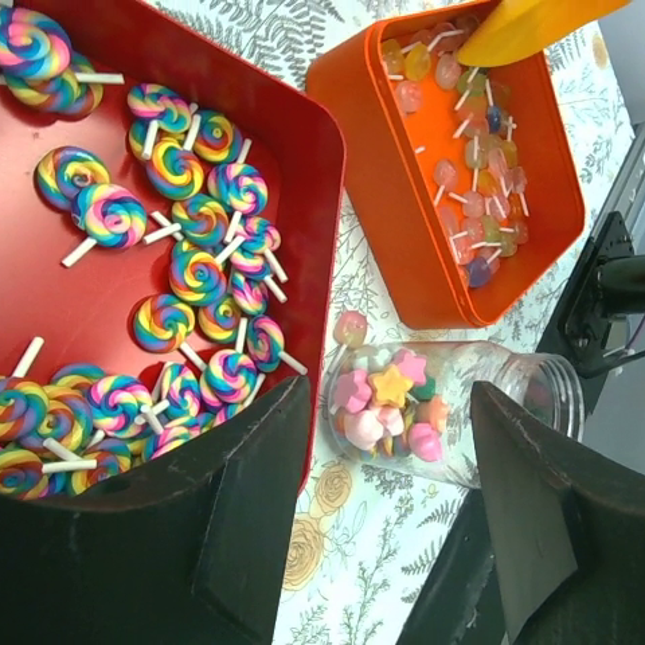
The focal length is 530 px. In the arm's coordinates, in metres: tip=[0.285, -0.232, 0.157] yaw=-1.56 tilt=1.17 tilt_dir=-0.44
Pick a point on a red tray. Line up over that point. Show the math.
Red tray: pixel (79, 305)
Going straight down, the gripper lands at: (189, 385)
Gap right in the image ~ -0.044 m
Gap up in the image ~ 0.032 m
Image right, in the arm's axes = (cos(yaw), sin(yaw)) = (cos(-1.56), sin(-1.56)) = (0.011, -1.000)
Image up, in the arm's axes = (-sin(yaw), cos(yaw)) = (1.000, 0.011)
Move = gap right * image right + gap up * image up = -0.044 * (0.011, -1.000) + 0.032 * (1.000, 0.011) = (0.032, 0.044) m
Goal = tip + move = (0.285, -0.232) + (0.032, 0.044) = (0.317, -0.188) m
Distance to move = sqrt(0.032**2 + 0.044**2) = 0.054 m
Lined up before moving (within 0.02 m)? 0.054 >= 0.02, so no
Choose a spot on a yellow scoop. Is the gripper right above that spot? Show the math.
Yellow scoop: pixel (519, 27)
Going straight down, the gripper lands at: (189, 385)
Gap right in the image ~ 0.179 m
Gap up in the image ~ 0.232 m
Image right, in the arm's axes = (cos(yaw), sin(yaw)) = (cos(-1.56), sin(-1.56)) = (0.011, -1.000)
Image up, in the arm's axes = (-sin(yaw), cos(yaw)) = (1.000, 0.011)
Move = gap right * image right + gap up * image up = 0.179 * (0.011, -1.000) + 0.232 * (1.000, 0.011) = (0.234, -0.176) m
Goal = tip + move = (0.285, -0.232) + (0.234, -0.176) = (0.519, -0.408) m
Distance to move = sqrt(0.234**2 + (-0.176)**2) = 0.293 m
Lined up (within 0.02 m)? 0.293 >= 0.02, so no
